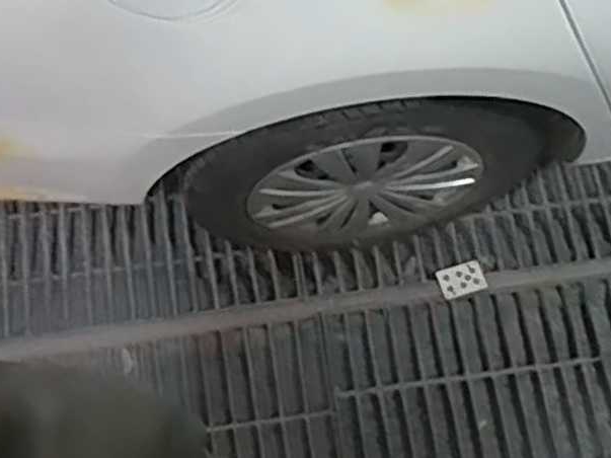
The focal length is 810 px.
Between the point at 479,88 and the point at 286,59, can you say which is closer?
the point at 286,59

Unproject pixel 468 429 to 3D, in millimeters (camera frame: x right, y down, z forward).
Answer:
(299, 367, 1483)

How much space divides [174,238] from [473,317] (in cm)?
61.6

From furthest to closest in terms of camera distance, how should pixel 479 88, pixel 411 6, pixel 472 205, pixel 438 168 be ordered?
1. pixel 472 205
2. pixel 438 168
3. pixel 479 88
4. pixel 411 6

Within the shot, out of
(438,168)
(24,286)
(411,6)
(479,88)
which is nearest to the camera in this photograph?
(411,6)

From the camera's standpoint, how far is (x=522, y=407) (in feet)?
4.882

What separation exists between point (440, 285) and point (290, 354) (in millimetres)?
318

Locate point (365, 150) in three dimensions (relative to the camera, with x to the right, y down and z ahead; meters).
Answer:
(0.089, -0.117, 1.211)

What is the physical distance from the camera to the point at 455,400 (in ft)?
4.920

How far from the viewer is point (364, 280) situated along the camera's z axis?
158.3 centimetres

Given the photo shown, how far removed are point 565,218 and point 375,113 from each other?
27.31 inches

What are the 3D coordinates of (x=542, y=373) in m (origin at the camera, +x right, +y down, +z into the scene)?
(0.442, 0.269, 1.507)

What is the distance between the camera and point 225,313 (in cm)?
156.8

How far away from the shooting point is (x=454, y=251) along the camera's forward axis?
1.589 metres

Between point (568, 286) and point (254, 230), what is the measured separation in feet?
2.024

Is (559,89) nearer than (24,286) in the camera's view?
Yes

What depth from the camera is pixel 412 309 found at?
1.561 m

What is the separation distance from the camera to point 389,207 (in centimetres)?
144.4

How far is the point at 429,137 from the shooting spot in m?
1.169

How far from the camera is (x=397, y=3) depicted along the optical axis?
84.6 cm

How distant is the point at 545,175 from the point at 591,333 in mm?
327

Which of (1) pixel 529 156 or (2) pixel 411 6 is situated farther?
(1) pixel 529 156

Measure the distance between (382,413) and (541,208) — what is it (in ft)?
1.698
